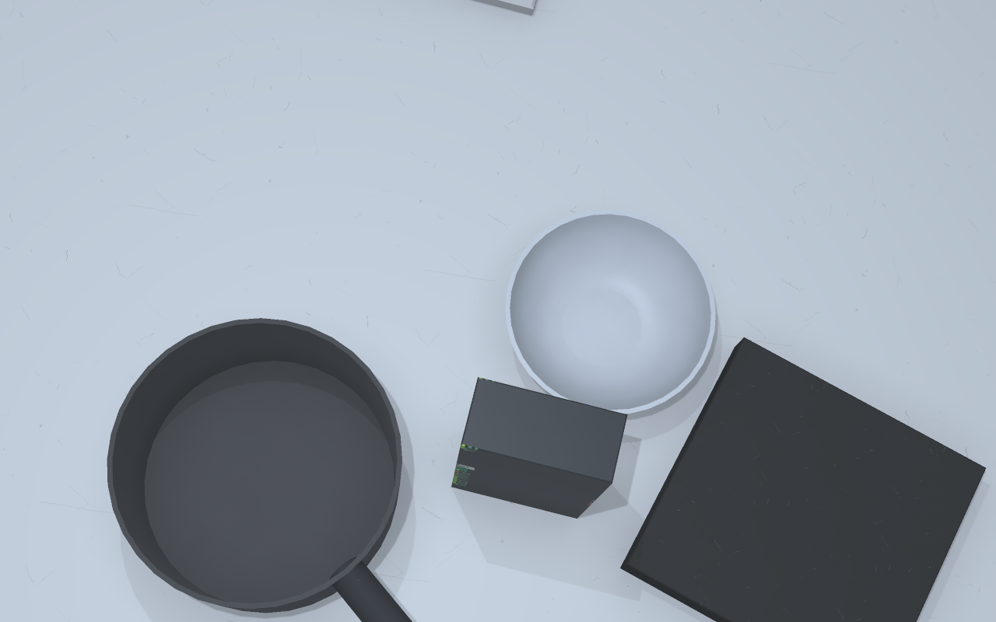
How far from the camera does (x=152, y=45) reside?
99.8cm

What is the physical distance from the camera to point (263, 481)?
922mm

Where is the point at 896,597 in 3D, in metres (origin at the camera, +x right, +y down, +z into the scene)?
(0.250, 0.180, 0.902)

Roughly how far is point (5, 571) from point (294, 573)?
0.180 metres

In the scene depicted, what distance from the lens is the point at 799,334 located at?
97.3 centimetres

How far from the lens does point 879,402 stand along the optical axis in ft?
3.166

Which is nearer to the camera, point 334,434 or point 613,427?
point 613,427

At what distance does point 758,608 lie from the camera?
0.895m

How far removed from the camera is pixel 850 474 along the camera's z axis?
0.920 meters

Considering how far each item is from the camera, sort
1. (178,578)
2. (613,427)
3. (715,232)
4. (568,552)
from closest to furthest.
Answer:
(613,427) → (178,578) → (568,552) → (715,232)

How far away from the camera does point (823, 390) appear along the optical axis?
0.933 metres

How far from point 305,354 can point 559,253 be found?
0.594 feet

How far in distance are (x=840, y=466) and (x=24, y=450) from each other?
1.716ft

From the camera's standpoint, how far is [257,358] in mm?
932

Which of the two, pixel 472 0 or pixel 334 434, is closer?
pixel 334 434

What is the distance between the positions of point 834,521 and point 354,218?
0.373 metres

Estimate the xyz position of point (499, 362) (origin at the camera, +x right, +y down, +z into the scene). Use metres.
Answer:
(0.001, 0.034, 0.956)
